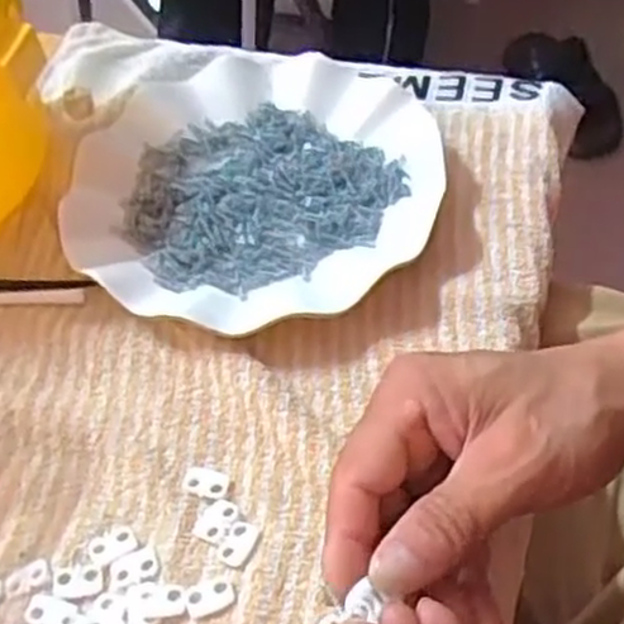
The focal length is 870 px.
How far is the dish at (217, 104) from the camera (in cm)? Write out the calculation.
Endpoints: (66, 191), (446, 191)
Physical size: about 19.4 cm
Size in the image = 446 - 66 = 380 px
Distance = focal length * physical size / size in the image = 870 * 19.4 / 380 = 44.4 cm
